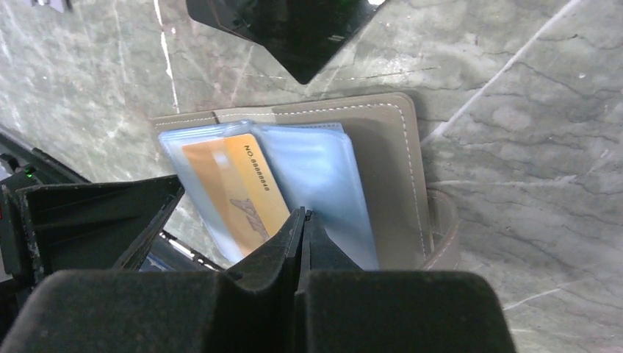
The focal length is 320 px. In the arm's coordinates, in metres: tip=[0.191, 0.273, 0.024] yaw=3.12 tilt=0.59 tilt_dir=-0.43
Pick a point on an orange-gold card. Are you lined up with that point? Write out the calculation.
Orange-gold card: at (225, 158)
Going straight down, the gripper lands at: (321, 197)
Gap right in the image ≈ -0.046 m
Gap up in the image ≈ 0.015 m
Image right, in the arm's axes = (cos(yaw), sin(yaw)) = (cos(3.12), sin(3.12)) = (-1.000, 0.022)
Image up, in the arm's axes = (-sin(yaw), cos(yaw)) = (-0.022, -1.000)
Move = gap right * image right + gap up * image up = -0.046 * (-1.000, 0.022) + 0.015 * (-0.022, -1.000) = (0.046, -0.016) m
New position = tip + move = (0.191, 0.273) + (0.046, -0.016) = (0.237, 0.257) m
Length of the move = sqrt(0.046^2 + (-0.016)^2) = 0.049 m
Lined up (within 0.02 m)? 0.049 >= 0.02, so no
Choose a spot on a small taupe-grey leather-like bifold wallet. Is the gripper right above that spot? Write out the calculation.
Small taupe-grey leather-like bifold wallet: at (413, 218)
Going straight down, the gripper lands at: (321, 197)
Gap right in the image ≈ 0.047 m
Gap up in the image ≈ 0.011 m (as if seen from straight overhead; perspective puts the point's pixel below the landing spot)
Image right, in the arm's axes = (cos(yaw), sin(yaw)) = (cos(3.12), sin(3.12)) = (-1.000, 0.022)
Image up, in the arm's axes = (-sin(yaw), cos(yaw)) = (-0.022, -1.000)
Move = gap right * image right + gap up * image up = 0.047 * (-1.000, 0.022) + 0.011 * (-0.022, -1.000) = (-0.047, -0.010) m
New position = tip + move = (0.191, 0.273) + (-0.047, -0.010) = (0.144, 0.263) m
Length of the move = sqrt((-0.047)^2 + (-0.010)^2) = 0.048 m
Lined up (within 0.02 m)? 0.048 >= 0.02, so no
